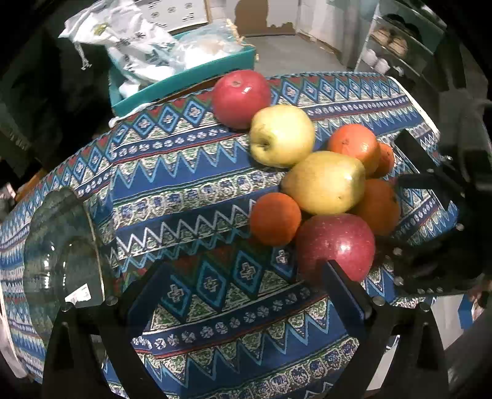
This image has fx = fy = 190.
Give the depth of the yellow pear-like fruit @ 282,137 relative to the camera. 160 mm
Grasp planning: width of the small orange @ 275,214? 41 mm
